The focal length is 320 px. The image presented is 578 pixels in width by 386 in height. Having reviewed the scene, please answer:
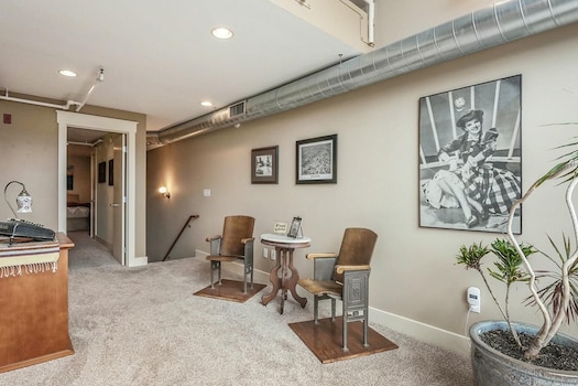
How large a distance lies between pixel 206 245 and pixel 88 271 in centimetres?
180

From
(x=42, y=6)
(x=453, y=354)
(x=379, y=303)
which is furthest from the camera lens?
(x=379, y=303)

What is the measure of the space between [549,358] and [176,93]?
163 inches

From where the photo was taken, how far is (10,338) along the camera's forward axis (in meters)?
2.01

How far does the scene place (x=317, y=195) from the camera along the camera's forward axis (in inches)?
145

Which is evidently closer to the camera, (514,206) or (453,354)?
(514,206)

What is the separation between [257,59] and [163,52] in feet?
2.76

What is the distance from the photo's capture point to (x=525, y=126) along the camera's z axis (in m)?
2.25

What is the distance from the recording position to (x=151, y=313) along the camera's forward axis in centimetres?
302

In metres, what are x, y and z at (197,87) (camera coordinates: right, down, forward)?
(-1.09, -1.25, 3.71)

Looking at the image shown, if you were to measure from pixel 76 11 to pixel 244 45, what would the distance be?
4.05ft

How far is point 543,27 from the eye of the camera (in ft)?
6.43

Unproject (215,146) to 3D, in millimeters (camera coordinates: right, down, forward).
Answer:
(-1276, -800, 5346)

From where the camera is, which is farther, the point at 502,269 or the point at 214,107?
the point at 214,107

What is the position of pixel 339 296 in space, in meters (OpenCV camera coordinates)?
(0.42, 0.87, 2.67)

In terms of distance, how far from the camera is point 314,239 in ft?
12.2

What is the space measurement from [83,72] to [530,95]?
3995 millimetres

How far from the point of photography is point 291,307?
3375 millimetres

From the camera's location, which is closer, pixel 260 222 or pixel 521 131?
pixel 521 131

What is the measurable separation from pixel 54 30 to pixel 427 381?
147 inches

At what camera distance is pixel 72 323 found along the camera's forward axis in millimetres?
2705

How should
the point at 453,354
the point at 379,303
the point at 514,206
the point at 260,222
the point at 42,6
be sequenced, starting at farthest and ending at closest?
the point at 260,222 → the point at 379,303 → the point at 453,354 → the point at 42,6 → the point at 514,206

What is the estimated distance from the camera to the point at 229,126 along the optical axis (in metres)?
4.74
